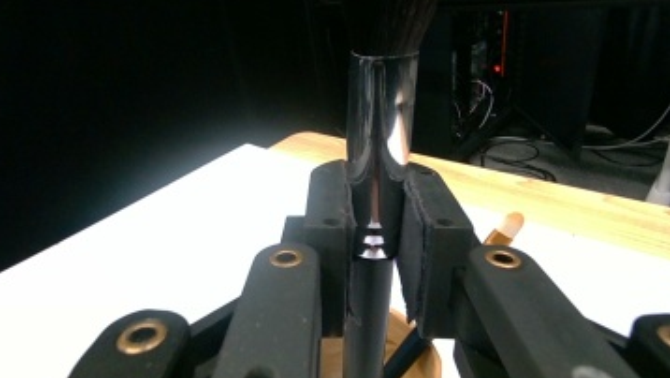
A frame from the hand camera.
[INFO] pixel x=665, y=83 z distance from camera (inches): 55.2
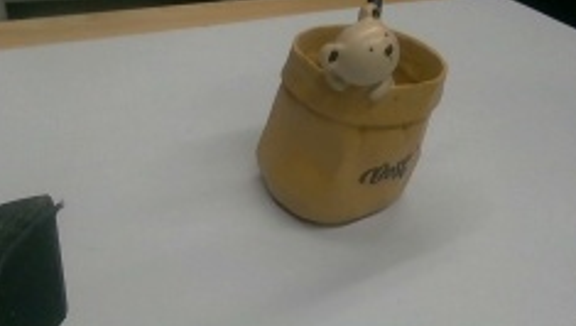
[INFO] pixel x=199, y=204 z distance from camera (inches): 10.5
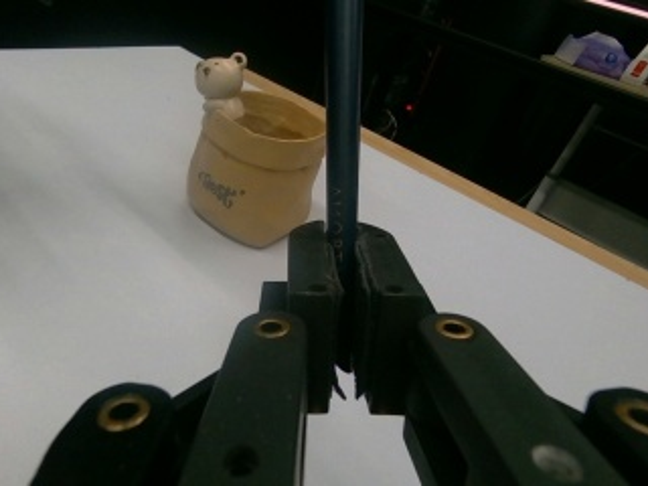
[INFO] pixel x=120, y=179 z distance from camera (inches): 12.1
